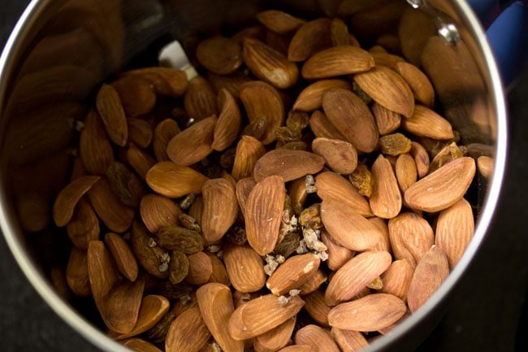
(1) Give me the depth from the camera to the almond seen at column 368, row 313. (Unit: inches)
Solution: Approximately 10.9 inches.
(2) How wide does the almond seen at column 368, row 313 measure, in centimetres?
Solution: Approximately 1.0 centimetres.
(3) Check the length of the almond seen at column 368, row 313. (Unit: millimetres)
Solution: Approximately 23 millimetres.
